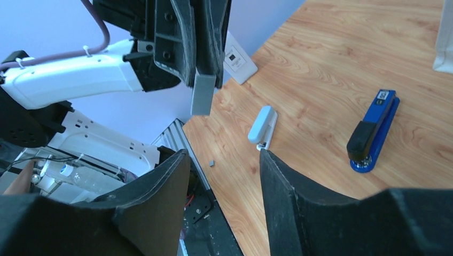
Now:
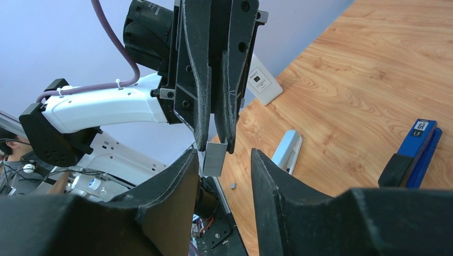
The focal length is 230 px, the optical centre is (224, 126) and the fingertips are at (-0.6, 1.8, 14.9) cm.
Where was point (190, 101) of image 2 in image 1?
[171, 51]
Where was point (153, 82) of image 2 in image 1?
[125, 48]
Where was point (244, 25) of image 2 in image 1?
out of view
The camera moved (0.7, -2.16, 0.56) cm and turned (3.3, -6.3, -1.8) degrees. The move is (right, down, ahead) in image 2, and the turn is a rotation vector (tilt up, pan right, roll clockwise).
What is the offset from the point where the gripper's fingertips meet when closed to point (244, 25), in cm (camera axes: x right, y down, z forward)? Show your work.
In image 1: out of view, so can't triangulate
Depth ≈ 17.1 cm
Right of the camera = (x − centre x) × depth ÷ focal length = (244 − 224) × 17.1 ÷ 230 = 1.5 cm
Down from the camera = (y − centre y) × depth ÷ focal length = (25 − 126) × 17.1 ÷ 230 = -7.5 cm
From the fingertips = (right, down, depth) − fingertips = (1.5, -7.5, 17.1) − (-0.6, 1.8, 14.9) = (2.1, -9.3, 2.2) cm
Would the fingertips close on that exact spot? no
